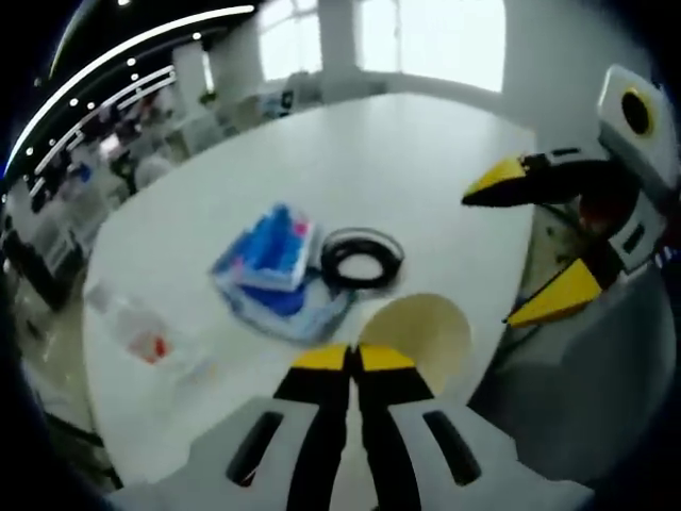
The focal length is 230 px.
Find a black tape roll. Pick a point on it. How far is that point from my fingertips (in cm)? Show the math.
Where the fingertips would meet: at (345, 337), depth ≈ 12.4 cm
Black tape roll: at (344, 244), depth ≈ 34.0 cm
Ahead = object depth - fingertip depth = 34.0 - 12.4 = 21.6 cm
Right of the fingertips ≈ -0.6 cm
Down from the fingertips ≈ -5.9 cm
Straight-line distance = √(ahead² + right² + down²) = √(21.6² + (-0.6)² + (-5.9)²) = 22.4 cm
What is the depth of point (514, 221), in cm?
38.0
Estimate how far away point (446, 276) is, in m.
0.304
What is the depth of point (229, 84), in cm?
375.0
